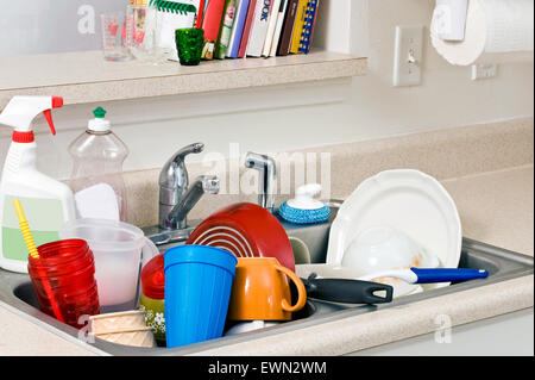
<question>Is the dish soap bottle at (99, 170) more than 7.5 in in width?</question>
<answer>No</answer>
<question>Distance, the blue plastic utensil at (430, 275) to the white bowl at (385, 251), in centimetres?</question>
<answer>~16.8 cm</answer>
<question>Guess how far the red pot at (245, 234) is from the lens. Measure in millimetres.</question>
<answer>About 2560 mm.</answer>
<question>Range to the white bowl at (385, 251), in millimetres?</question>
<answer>Roughly 2679 mm.</answer>
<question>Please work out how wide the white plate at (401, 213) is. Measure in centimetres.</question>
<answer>24.9 cm</answer>
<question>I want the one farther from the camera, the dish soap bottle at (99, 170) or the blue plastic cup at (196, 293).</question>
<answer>The dish soap bottle is more distant.</answer>
